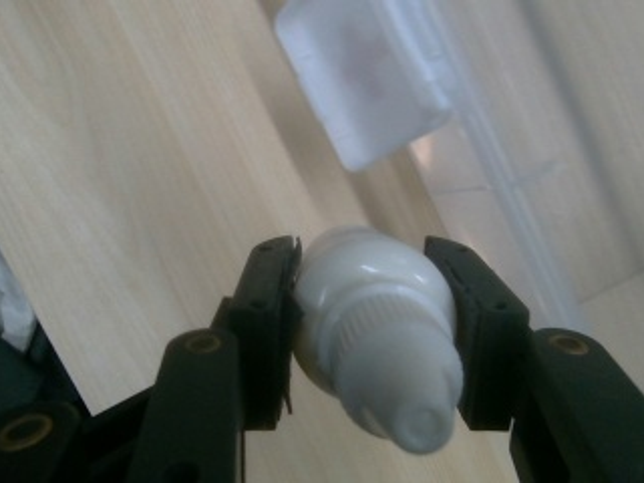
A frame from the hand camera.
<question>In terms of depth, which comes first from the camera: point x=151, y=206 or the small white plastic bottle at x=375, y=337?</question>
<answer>The small white plastic bottle at x=375, y=337.</answer>
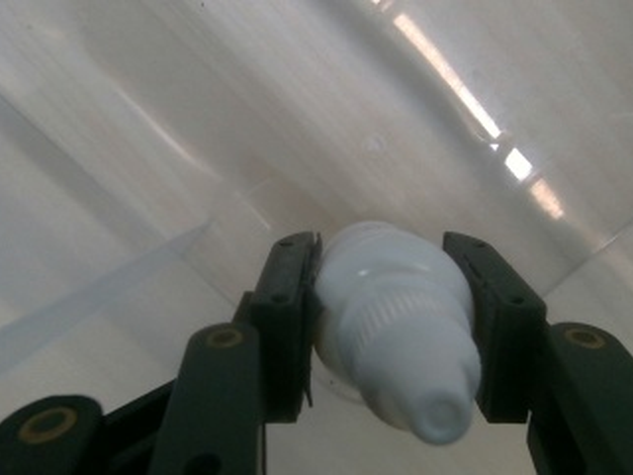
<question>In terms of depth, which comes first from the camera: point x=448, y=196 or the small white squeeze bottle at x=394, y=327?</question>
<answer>The small white squeeze bottle at x=394, y=327.</answer>
